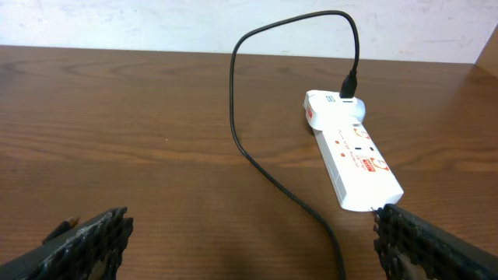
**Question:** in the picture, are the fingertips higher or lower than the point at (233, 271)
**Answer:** Higher.

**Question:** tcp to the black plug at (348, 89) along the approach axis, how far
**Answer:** 23.3 centimeters.

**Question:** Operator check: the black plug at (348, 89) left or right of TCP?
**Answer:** Right.

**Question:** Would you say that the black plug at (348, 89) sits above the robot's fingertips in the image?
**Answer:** Yes.

